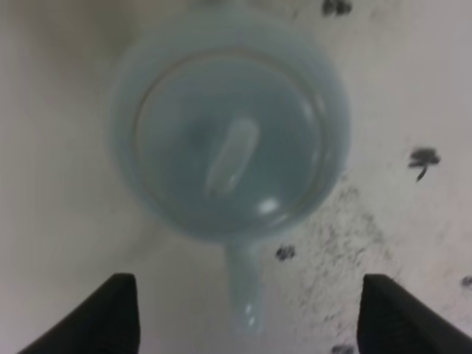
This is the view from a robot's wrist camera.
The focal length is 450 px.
Measured across, the handle seen at (243, 272) comes to 1.4 centimetres.
